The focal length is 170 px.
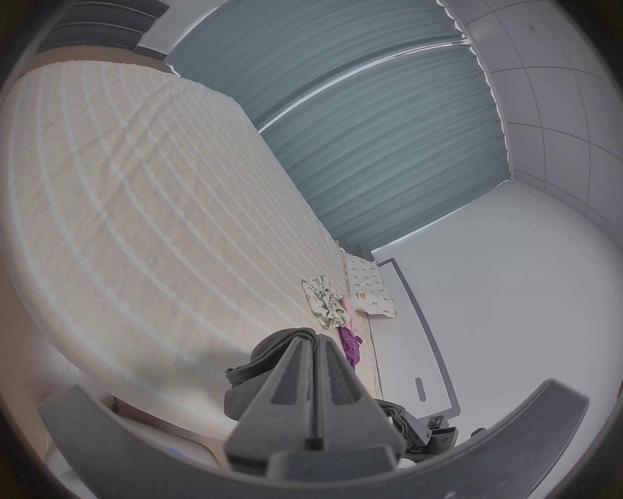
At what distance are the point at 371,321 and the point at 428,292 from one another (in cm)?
53.3

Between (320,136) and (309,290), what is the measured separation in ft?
4.64

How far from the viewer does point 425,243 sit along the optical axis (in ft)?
5.30

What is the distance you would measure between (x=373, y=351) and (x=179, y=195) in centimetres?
138.7

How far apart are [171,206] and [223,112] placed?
81.4cm

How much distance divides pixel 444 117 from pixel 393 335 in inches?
82.17

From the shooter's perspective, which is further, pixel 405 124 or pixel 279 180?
pixel 405 124

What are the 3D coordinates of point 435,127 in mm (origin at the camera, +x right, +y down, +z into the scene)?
(1224, -1209, 1234)

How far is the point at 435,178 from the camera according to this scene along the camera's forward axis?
4.970 feet

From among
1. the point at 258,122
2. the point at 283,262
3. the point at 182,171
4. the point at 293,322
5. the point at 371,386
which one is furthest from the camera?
the point at 258,122

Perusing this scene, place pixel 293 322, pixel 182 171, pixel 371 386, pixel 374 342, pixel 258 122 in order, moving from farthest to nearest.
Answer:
pixel 258 122
pixel 374 342
pixel 371 386
pixel 293 322
pixel 182 171

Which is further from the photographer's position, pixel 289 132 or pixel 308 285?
pixel 289 132

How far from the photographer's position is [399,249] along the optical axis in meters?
1.77

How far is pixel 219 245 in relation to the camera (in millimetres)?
408

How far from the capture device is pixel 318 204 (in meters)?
1.78

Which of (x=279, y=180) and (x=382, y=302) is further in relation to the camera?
(x=382, y=302)

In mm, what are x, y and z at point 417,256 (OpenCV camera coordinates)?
(1066, 73, 1556)

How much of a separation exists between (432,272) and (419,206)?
806mm

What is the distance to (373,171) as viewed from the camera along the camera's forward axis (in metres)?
1.55

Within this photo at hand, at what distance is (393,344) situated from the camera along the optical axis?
1.06 meters

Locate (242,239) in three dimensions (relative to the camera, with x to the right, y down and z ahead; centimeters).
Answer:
(-21.0, -2.9, 50.1)

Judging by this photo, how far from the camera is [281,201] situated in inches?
36.89

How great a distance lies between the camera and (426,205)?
1.69 meters
